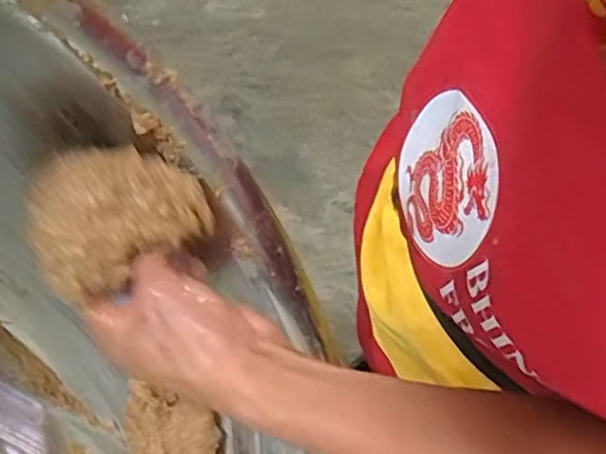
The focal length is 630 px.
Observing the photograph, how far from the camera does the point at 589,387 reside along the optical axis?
0.252m

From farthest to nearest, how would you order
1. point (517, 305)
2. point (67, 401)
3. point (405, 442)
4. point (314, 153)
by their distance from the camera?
point (314, 153) → point (67, 401) → point (405, 442) → point (517, 305)

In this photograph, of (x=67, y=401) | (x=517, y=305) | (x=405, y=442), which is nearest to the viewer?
(x=517, y=305)

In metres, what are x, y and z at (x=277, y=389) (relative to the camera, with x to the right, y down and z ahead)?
(-0.013, 0.083, 0.320)

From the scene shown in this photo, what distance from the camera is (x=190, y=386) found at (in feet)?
1.073

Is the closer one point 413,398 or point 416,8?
point 413,398

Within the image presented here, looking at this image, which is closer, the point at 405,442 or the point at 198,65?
the point at 405,442

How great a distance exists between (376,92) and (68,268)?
1409 mm

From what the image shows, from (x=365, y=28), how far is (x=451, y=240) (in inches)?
63.30

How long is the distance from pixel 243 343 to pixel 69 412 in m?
0.199

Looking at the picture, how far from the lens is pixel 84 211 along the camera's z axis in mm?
329

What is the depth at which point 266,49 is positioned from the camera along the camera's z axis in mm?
1770

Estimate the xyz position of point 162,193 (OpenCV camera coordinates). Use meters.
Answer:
(-0.078, -0.019, 0.349)

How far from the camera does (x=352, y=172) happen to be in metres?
1.572

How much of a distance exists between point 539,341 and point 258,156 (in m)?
1.341

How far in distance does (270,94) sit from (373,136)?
30.0 centimetres

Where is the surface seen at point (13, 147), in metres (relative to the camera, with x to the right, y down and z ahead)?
(-0.175, -0.048, 0.378)

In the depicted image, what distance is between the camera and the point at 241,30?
1.815 m

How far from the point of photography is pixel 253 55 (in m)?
1.756

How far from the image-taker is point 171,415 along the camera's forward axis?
43.5 cm

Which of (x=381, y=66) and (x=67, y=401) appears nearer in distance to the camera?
(x=67, y=401)

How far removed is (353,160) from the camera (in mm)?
1586

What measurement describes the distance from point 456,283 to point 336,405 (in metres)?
0.087
